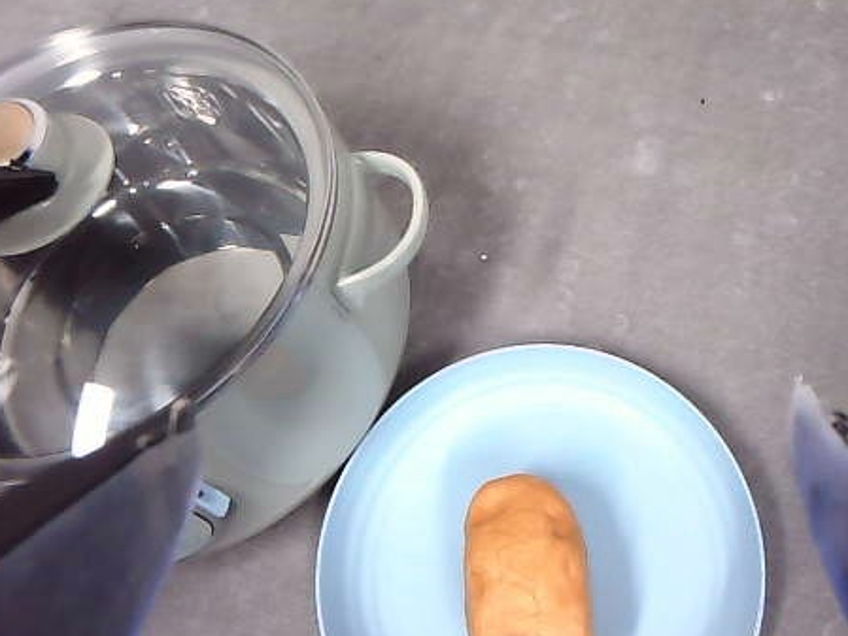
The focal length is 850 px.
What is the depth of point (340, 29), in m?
0.613
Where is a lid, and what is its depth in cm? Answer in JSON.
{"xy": [131, 267], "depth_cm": 49.2}
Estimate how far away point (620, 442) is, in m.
0.419
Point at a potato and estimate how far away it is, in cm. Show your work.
Position in the image: (525, 565)
Edges: (464, 580), (587, 573)
Span in the image = √((587 − 464)² + (580 − 573)²) = 123 px
Actual span ≈ 5.0 cm
Depth = focal length × actual span ÷ span in the image = 850 × 5.0 ÷ 123 = 34.6 cm
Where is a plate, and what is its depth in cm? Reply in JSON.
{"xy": [639, 455], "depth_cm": 41.5}
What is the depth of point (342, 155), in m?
0.384
